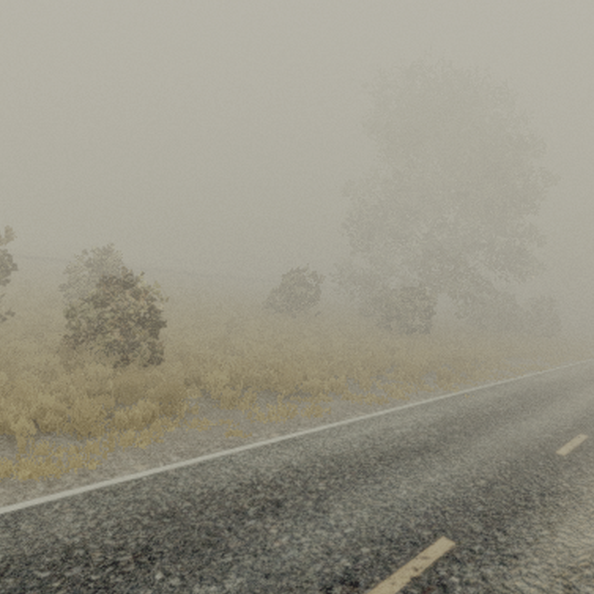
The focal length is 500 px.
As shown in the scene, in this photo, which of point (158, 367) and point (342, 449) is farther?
point (158, 367)

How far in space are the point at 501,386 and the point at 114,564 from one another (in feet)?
48.0

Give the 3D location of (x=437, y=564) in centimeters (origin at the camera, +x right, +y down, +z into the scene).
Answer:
(153, 289, 552)

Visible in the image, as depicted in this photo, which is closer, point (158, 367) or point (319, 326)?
point (158, 367)

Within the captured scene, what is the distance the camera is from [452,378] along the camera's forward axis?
17.8m

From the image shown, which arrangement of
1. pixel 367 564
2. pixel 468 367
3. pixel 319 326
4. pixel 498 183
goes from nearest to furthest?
pixel 367 564
pixel 468 367
pixel 319 326
pixel 498 183

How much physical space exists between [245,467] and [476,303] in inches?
1328

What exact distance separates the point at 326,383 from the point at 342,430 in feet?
11.5

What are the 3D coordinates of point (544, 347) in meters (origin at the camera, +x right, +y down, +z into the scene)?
(14.59, 2.94, 29.36)

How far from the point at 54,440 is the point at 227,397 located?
3649mm

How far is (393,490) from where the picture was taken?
728 centimetres

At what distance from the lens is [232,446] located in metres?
8.78

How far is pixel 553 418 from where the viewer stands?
12.9 m

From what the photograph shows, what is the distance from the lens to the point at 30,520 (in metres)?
5.55

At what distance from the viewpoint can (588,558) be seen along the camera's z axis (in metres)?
6.10

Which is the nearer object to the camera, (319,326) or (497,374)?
(497,374)

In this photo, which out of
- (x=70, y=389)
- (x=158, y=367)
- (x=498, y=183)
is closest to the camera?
(x=70, y=389)

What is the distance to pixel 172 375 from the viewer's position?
13.0 meters

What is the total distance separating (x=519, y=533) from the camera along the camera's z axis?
21.3 ft

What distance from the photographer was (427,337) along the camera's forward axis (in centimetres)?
2597

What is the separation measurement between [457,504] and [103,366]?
25.9ft
